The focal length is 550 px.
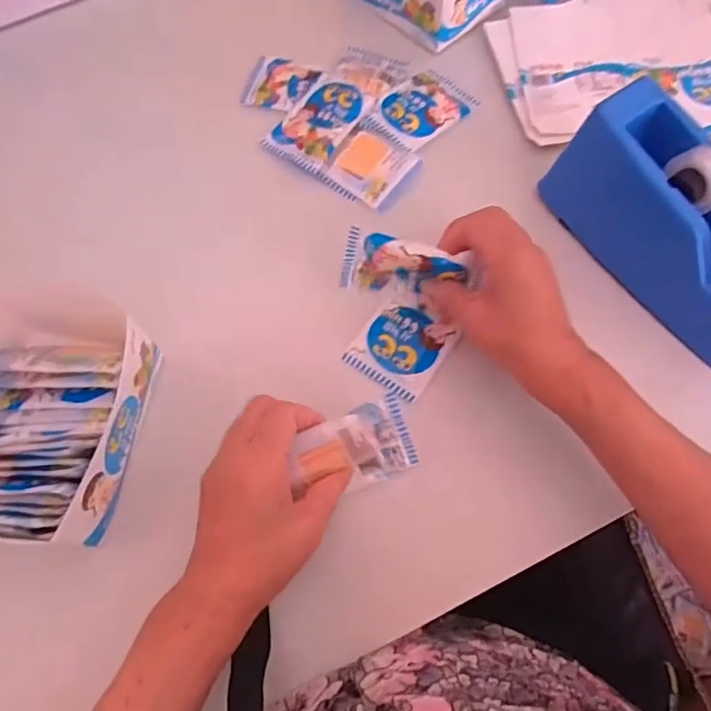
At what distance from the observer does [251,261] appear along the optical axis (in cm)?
64.7

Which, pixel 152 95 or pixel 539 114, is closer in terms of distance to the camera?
pixel 539 114

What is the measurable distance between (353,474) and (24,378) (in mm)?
225

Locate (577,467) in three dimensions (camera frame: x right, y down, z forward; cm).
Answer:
(14.9, 7.5, 36.7)

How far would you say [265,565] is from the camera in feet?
0.97

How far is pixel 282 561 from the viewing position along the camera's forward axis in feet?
1.00

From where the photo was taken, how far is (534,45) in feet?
1.73

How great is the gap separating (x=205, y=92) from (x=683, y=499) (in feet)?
1.97

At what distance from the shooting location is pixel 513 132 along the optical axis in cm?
49.4

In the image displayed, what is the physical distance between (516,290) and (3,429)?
0.33 m

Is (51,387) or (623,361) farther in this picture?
(623,361)

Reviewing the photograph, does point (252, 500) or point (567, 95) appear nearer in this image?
point (252, 500)

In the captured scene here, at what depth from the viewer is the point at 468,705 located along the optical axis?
26.2cm

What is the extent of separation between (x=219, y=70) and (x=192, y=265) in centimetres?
21.9

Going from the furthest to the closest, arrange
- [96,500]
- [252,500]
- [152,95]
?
[152,95] > [96,500] > [252,500]

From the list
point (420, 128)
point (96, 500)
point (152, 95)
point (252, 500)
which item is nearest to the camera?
point (252, 500)

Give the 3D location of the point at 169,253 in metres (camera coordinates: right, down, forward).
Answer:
(-0.210, -0.114, 0.617)

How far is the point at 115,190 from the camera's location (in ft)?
1.96

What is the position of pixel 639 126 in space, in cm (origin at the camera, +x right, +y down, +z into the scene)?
(19.9, -16.1, 38.4)

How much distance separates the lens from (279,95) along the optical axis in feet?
1.65

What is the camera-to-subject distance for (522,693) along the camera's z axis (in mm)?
298

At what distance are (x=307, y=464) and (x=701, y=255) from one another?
0.987 feet

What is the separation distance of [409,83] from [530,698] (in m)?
0.49
